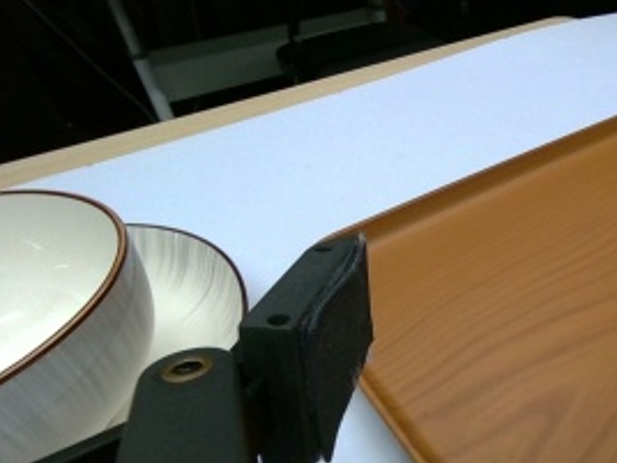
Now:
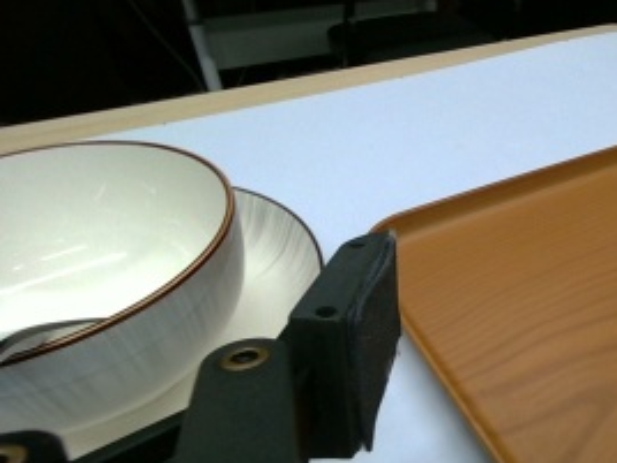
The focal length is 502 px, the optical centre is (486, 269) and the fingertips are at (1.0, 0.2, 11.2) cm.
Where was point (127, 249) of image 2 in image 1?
[26, 306]
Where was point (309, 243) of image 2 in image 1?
[233, 277]
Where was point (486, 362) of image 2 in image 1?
[429, 382]
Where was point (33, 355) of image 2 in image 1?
out of view
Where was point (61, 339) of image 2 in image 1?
out of view
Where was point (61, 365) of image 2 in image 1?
out of view
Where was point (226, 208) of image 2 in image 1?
[118, 243]
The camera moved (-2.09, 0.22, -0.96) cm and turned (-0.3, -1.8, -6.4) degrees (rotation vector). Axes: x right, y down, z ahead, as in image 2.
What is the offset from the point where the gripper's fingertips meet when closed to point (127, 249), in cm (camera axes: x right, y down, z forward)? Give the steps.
Same point in image 1: (26, 306)
Lens distortion: small
Without the rotation = (26, 306) rotated by (0.3, 1.8, 6.4) degrees = (53, 253)
Shift in x = 53 − 127 = -74 px
Pixels from centre = 53 − 486 = -433 px
Depth = (focal length × move right − pixels from centre × move ahead) / shift = (502 × (-2.09) − (-433) × (-0.96)) / (-74) = (-1049.18 − 415.68) / (-74) = -1464.86 / (-74) = 19.8 cm
Right of the camera ≈ -14.3 cm
Down from the camera ≈ -0.8 cm
Offset = (right, down, depth) − fingertips = (-14.3, -0.8, 19.8) − (1.0, 0.2, 11.2) = (-15.3, -1.0, 8.6) cm
Is that point where the fingertips would close? no
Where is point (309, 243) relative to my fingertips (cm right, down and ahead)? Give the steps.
Same point in image 1: (233, 277)
Lens distortion: small
Without the rotation = (233, 277) rotated by (0.3, 1.8, 6.4) degrees = (253, 247)
Shift in x = 253 − 309 = -56 px
Pixels from centre = 253 − 486 = -233 px
Depth = (focal length × move right − pixels from centre × move ahead) / shift = (502 × (-2.09) − (-233) × (-0.96)) / (-56) = (-1049.18 − 223.68) / (-56) = -1272.86 / (-56) = 22.7 cm
Right of the camera = (x − centre x) × depth / focal length = (309 − 486) × 22.7 / 502 = -8.0 cm
Down from the camera = (y − centre y) × depth / focal length = (243 − 269) × 22.7 / 502 = -1.2 cm
Offset = (right, down, depth) − fingertips = (-8.0, -1.2, 22.7) − (1.0, 0.2, 11.2) = (-9.0, -1.4, 11.5) cm
Is that point where the fingertips would close? no
